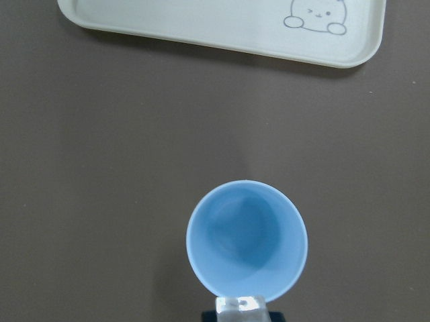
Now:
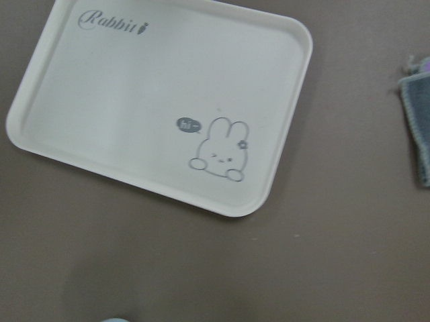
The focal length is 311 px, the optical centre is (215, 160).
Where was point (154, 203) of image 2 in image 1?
[250, 70]
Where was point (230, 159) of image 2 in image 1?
[328, 13]
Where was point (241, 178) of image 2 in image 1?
[344, 31]
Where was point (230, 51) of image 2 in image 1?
out of view
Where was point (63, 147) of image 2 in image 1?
[130, 22]
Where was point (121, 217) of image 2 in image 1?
[215, 90]
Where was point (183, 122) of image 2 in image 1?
out of view
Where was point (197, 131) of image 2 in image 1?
out of view
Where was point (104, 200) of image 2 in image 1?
[191, 74]
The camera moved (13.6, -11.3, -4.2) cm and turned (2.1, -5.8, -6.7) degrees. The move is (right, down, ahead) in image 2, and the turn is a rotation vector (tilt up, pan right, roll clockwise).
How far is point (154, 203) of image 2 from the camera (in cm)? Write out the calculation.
Same point in image 1: (250, 70)
Lens distortion: small
Corrected for the turn = (250, 70) rotated by (-2.1, 5.8, 6.7) degrees = (292, 87)
Parallax in x = 292 - 154 = 138 px
Pixels from centre = 292 - 215 = 77 px
Depth = (focal length * move right - pixels from centre * move ahead) / parallax = (311 * 13.6 - 77 * (-4.2)) / 138 = (4229.6 - (-323.4)) / 138 = 4553 / 138 = 33.0 cm
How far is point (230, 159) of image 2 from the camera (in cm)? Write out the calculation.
Same point in image 1: (328, 13)
Lens distortion: small
Corrected for the turn = (328, 13) rotated by (-2.1, 5.8, 6.7) degrees = (379, 37)
Parallax in x = 379 - 230 = 149 px
Pixels from centre = 379 - 215 = 164 px
Depth = (focal length * move right - pixels from centre * move ahead) / parallax = (311 * 13.6 - 164 * (-4.2)) / 149 = (4229.6 - (-688.8)) / 149 = 4918.4 / 149 = 33.0 cm
